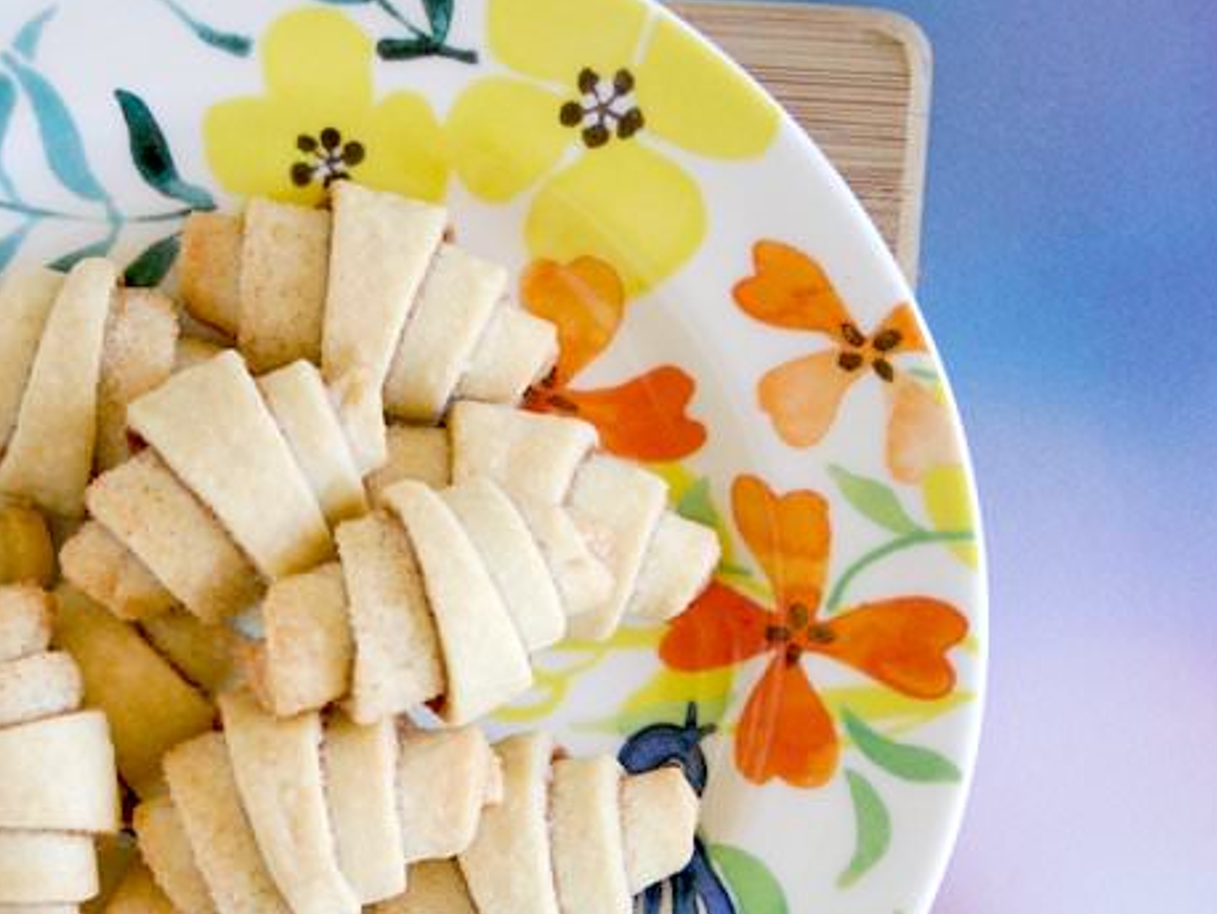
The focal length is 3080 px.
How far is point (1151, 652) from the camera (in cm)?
54.2
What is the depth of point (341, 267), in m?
0.466
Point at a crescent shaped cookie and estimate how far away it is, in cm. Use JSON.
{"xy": [62, 397], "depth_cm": 46.3}
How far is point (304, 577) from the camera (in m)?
0.455
